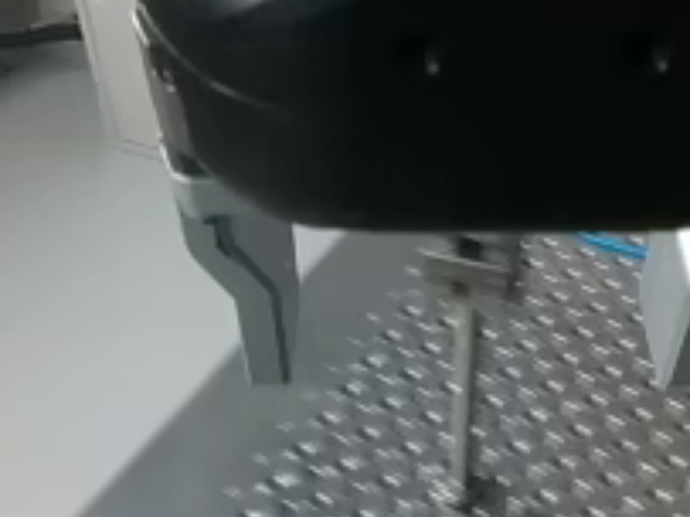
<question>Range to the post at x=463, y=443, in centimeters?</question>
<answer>I'd say 38.7 centimeters.</answer>
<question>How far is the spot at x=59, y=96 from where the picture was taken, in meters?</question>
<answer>Roughly 2.148 meters.</answer>
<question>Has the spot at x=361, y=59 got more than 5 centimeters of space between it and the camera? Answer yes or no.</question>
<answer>yes</answer>
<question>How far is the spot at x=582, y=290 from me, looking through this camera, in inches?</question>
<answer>19.7 inches from the camera.</answer>
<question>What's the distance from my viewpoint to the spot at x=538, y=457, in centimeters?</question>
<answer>It's roughly 41.8 centimeters from the lens.</answer>
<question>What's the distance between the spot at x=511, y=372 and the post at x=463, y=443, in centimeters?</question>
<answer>I'd say 8.2 centimeters.</answer>
